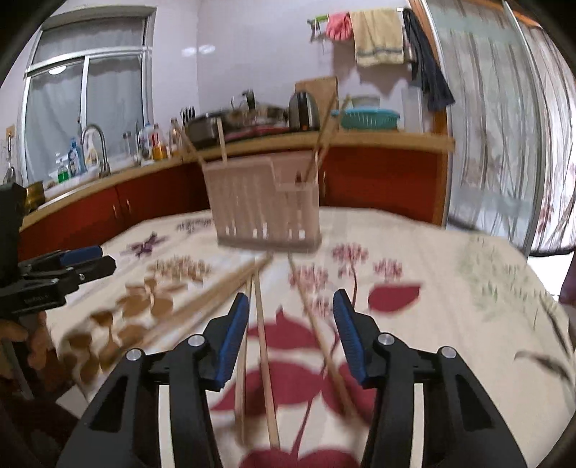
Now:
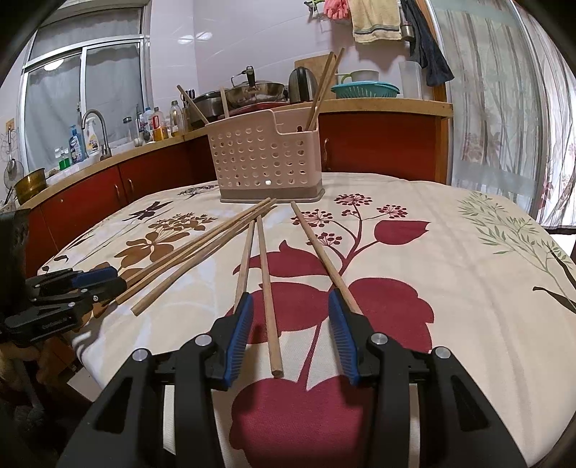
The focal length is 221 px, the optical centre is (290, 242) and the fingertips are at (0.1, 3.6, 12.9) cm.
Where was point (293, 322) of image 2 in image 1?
[288, 396]
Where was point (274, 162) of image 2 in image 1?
[271, 214]
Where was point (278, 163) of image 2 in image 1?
[276, 216]
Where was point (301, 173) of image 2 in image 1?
[299, 228]
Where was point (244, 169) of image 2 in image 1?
[242, 218]
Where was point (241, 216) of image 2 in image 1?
[239, 273]
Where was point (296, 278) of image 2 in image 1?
[291, 353]
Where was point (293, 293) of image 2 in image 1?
[288, 369]
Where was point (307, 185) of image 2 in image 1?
[304, 240]
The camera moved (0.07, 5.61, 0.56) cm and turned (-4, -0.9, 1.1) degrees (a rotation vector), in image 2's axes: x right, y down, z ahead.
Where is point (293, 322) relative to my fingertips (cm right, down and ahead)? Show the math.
Same point in image 1: (288, 396)
Lens distortion: too large to triangulate
Depth by eye ≈ 13.7 cm
Right of the camera ≈ 0.2 cm
Down from the camera ≈ 5.2 cm
From the fingertips = (right, down, depth) - fingertips = (0.2, 5.2, 13.7) - (0.1, 3.6, 12.9) = (0.1, 1.6, 0.8) cm
Between the fingers? maybe
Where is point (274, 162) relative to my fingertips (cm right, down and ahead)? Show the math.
Same point in image 1: (271, 214)
Lens distortion: too large to triangulate
Depth by eye ≈ 31.1 cm
Right of the camera ≈ -2.4 cm
Down from the camera ≈ -11.8 cm
From the fingertips = (right, down, depth) - fingertips = (-2.4, -11.8, 31.1) - (0.1, 3.6, 12.9) = (-2.5, -15.4, 18.2) cm
Between the fingers? no
